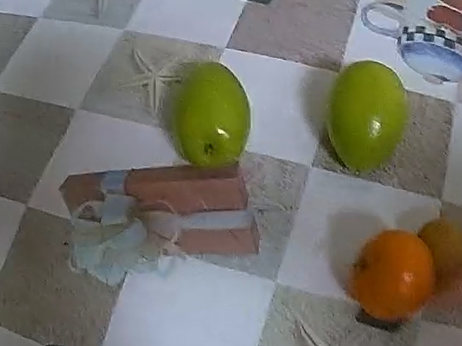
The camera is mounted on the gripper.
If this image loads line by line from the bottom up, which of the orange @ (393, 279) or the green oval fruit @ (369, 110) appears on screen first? the orange
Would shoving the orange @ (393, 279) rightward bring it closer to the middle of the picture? no
